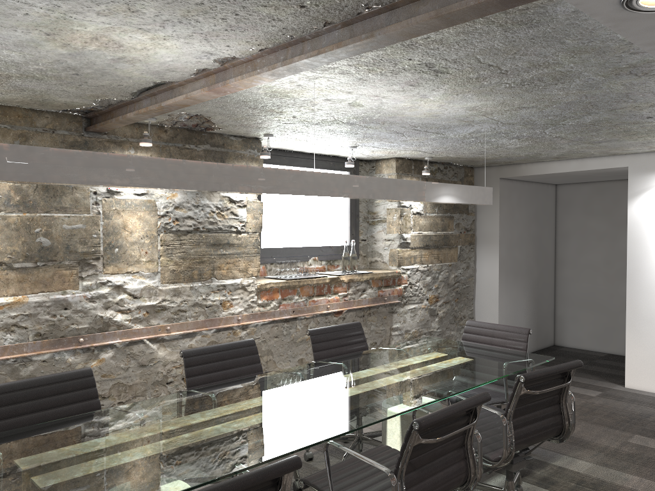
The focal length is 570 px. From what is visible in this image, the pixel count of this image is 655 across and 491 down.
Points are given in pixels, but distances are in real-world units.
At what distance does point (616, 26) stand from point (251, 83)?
1.32 meters

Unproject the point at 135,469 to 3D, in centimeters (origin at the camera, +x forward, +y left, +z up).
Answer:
(182, 61, -72)

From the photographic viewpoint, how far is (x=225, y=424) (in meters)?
2.23

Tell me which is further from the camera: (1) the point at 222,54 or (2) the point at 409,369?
(2) the point at 409,369

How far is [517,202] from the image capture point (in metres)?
6.39

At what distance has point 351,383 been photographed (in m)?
2.81

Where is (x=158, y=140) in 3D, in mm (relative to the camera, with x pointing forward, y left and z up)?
(3686, 1099, 680)

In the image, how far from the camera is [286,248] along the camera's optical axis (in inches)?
194

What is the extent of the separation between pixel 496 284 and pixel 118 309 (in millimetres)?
4102

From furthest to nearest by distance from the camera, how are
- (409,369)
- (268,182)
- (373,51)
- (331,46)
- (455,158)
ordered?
(455,158), (409,369), (268,182), (373,51), (331,46)

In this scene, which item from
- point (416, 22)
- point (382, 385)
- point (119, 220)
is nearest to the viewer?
point (416, 22)

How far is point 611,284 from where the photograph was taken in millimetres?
6601

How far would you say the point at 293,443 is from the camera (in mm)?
2038

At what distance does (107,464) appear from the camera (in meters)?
1.86

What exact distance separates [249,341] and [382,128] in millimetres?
1661

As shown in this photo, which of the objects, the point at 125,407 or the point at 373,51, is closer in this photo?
the point at 373,51

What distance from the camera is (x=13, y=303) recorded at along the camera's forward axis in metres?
3.11

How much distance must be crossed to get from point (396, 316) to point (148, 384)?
8.27 feet

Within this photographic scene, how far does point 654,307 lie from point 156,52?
187 inches

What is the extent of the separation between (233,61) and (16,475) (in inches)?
65.0

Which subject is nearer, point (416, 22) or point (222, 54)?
point (416, 22)

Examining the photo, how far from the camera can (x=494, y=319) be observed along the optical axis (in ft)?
20.3

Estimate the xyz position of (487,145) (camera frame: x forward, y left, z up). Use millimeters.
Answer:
(4606, -1301, 813)
